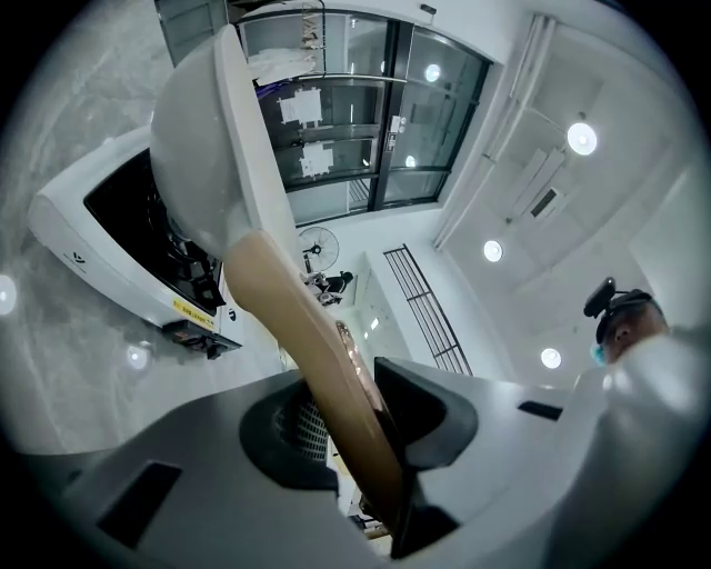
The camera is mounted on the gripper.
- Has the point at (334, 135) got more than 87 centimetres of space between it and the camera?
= yes
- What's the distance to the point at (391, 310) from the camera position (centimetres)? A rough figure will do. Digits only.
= 396
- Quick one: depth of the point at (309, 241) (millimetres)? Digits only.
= 2807
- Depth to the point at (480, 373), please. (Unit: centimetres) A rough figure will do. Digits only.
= 326
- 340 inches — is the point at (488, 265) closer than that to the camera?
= yes
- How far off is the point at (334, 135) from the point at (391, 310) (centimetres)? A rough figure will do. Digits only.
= 368
